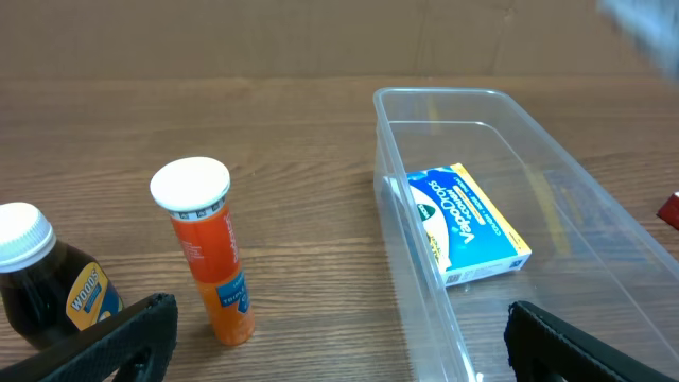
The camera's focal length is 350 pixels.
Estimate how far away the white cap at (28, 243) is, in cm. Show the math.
Physical span ~ 3.0 cm
Endpoints: (28, 204), (28, 265)
Span in pixels = 265 - 204 = 61 px
Depth = focal length * physical span / span in pixels = 350 * 3.0 / 61 = 17.2 cm
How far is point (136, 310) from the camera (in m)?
0.080
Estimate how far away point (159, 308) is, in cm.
8.7
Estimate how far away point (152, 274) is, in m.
0.276
